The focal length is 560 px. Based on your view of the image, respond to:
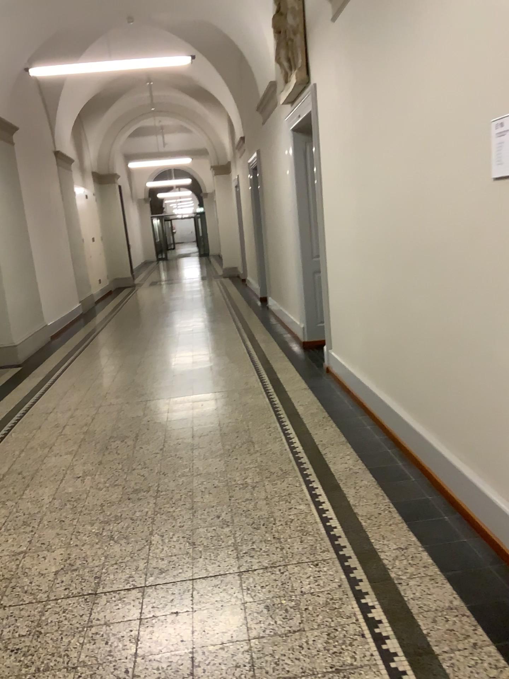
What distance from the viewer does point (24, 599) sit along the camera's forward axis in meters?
2.32

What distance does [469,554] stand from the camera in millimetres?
2344

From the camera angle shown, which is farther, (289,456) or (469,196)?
(289,456)

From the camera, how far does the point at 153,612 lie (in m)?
2.16

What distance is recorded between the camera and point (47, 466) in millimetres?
3627

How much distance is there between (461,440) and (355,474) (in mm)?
663

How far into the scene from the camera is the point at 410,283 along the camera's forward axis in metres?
3.17

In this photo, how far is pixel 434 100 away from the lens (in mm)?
2604

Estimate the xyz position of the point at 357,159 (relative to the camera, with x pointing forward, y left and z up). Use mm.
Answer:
(3910, -724, 1196)

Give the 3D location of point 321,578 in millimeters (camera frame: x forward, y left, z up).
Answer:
(2268, -271, -988)

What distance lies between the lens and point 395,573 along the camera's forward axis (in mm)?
2258

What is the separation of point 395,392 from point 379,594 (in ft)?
5.48

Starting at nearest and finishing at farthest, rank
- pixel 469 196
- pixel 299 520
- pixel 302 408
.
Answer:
pixel 469 196, pixel 299 520, pixel 302 408

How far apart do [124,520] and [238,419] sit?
142cm

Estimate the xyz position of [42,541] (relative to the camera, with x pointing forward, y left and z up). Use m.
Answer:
(2.75, 1.03, -1.02)

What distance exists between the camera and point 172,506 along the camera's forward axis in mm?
2969

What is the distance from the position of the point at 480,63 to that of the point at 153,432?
9.84 ft

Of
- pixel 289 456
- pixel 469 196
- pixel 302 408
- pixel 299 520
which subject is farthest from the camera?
pixel 302 408

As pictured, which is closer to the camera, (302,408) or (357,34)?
(357,34)

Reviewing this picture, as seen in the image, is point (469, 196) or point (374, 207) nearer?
point (469, 196)

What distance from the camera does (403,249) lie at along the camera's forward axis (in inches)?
128

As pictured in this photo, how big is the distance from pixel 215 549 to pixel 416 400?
1.45 metres

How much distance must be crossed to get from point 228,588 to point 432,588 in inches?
31.1
